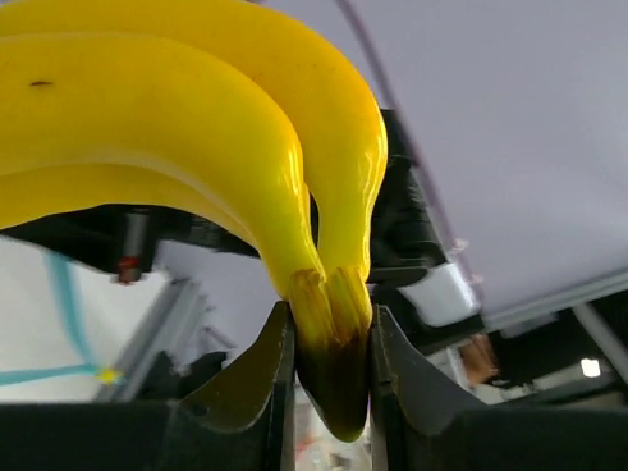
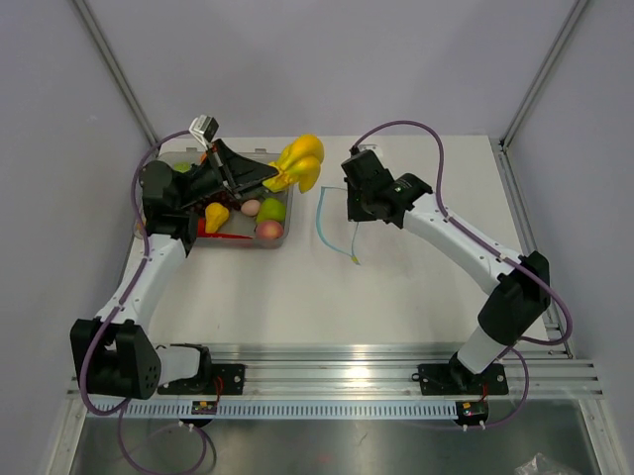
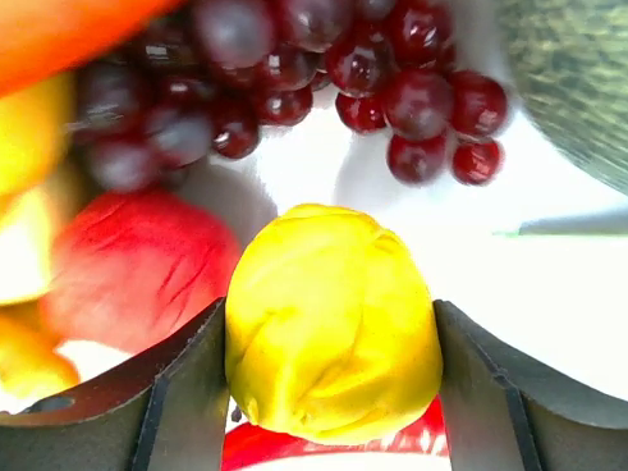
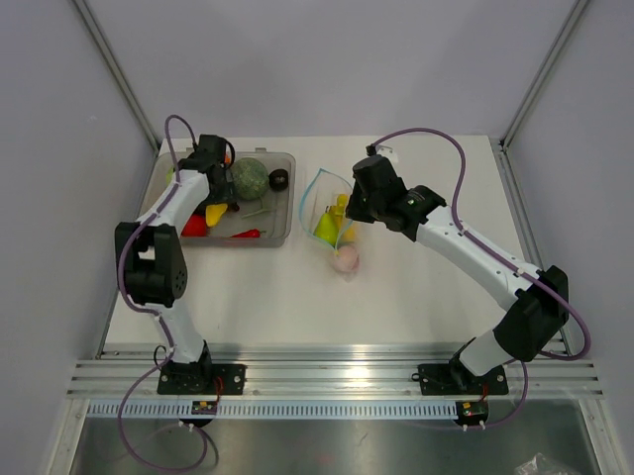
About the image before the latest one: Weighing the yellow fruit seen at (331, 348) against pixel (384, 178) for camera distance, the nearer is the yellow fruit seen at (331, 348).
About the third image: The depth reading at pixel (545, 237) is 0.205 m.
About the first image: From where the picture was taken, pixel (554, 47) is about 0.741 m away.
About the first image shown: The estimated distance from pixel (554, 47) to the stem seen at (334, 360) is 0.781 m.
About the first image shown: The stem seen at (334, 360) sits 0.127 m from the camera.
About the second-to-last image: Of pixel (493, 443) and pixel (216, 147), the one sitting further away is pixel (216, 147).
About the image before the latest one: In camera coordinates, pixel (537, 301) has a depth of 0.215 m.
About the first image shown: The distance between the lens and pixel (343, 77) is 0.154 m.
